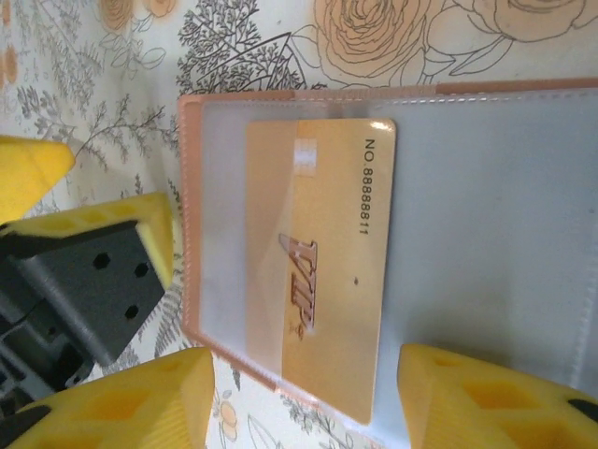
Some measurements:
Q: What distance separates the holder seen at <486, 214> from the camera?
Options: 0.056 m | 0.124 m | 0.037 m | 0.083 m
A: 0.083 m
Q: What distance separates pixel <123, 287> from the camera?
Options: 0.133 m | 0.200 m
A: 0.133 m
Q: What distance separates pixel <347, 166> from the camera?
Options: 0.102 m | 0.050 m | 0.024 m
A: 0.102 m
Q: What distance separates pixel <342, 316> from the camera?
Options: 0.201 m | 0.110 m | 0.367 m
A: 0.110 m
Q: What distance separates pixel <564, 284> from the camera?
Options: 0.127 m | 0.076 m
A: 0.076 m
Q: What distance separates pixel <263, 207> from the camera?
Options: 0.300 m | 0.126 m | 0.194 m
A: 0.126 m
